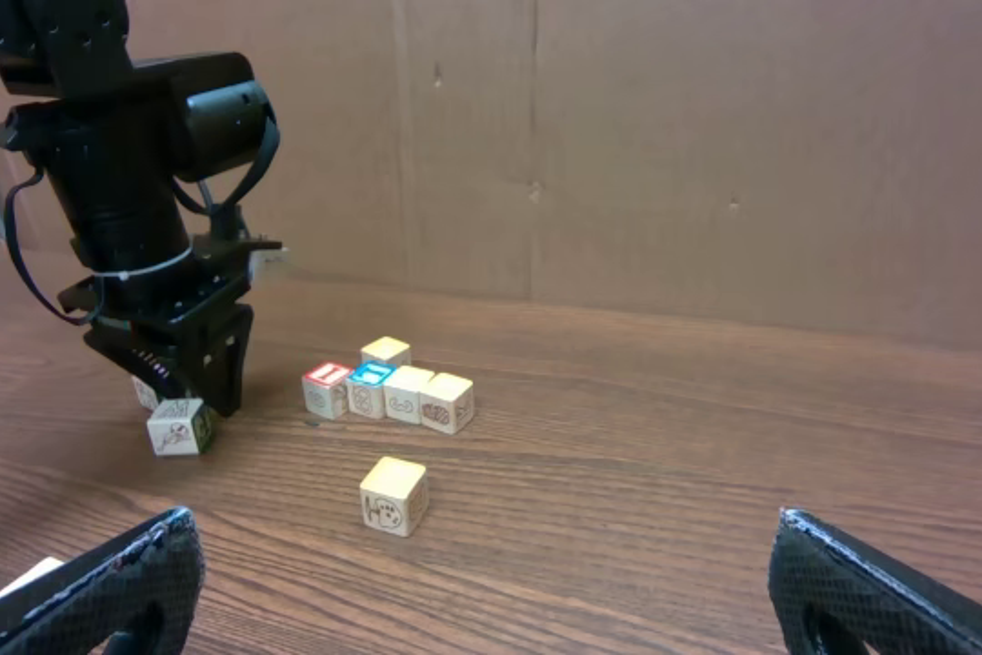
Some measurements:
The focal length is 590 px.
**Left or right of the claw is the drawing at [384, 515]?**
Left

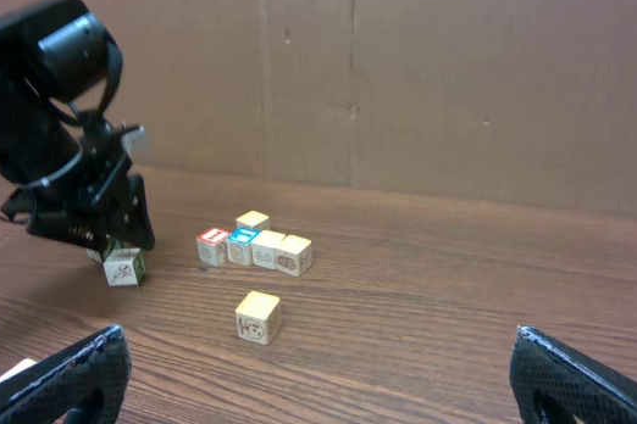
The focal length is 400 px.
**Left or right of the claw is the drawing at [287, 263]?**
Left

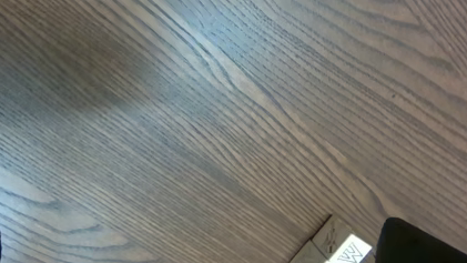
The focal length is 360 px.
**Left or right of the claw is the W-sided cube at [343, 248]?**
Right

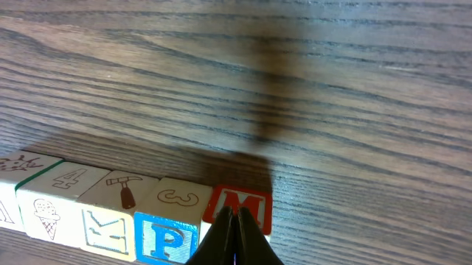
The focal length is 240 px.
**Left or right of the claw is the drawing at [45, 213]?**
Left

